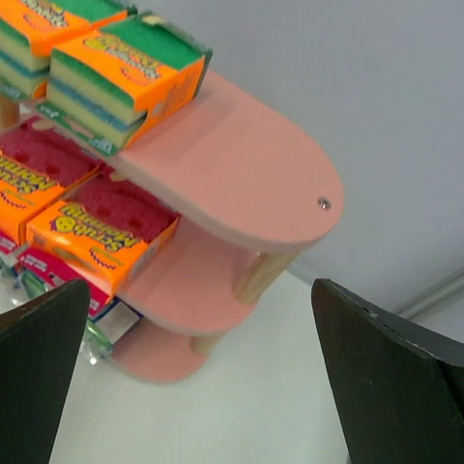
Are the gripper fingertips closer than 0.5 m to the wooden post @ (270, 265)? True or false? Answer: true
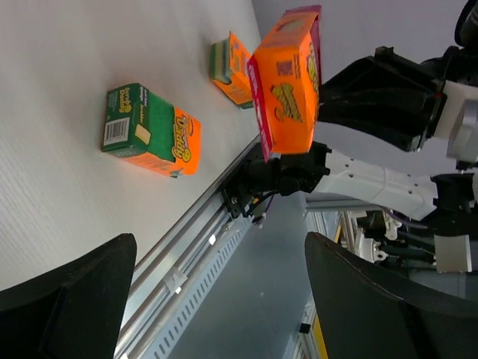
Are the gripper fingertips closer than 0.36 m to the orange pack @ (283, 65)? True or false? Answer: true
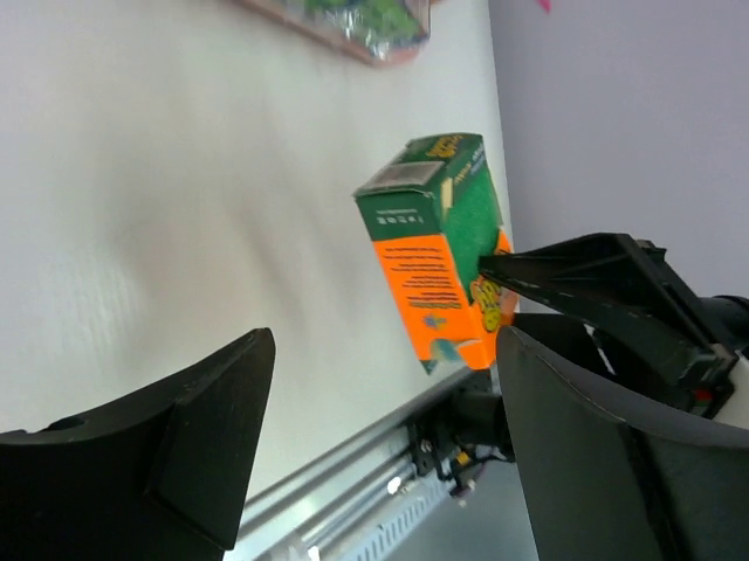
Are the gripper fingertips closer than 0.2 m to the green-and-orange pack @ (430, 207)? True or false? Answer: true
